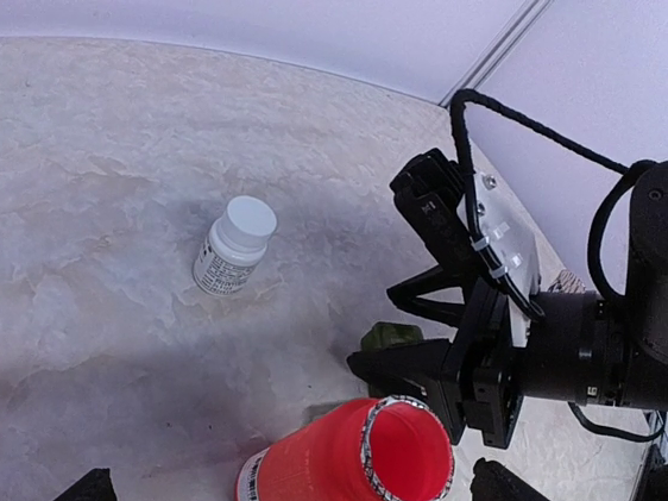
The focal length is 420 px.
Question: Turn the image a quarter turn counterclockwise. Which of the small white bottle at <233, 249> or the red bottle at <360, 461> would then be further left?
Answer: The small white bottle

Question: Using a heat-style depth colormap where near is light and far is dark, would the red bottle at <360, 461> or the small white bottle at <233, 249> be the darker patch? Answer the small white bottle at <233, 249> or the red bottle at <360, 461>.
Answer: The small white bottle

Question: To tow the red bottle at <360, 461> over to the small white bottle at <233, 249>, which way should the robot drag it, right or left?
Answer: Left

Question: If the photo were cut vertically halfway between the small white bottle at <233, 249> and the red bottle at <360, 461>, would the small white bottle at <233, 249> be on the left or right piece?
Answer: Left

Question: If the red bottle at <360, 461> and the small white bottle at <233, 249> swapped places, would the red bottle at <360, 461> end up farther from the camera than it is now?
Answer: Yes

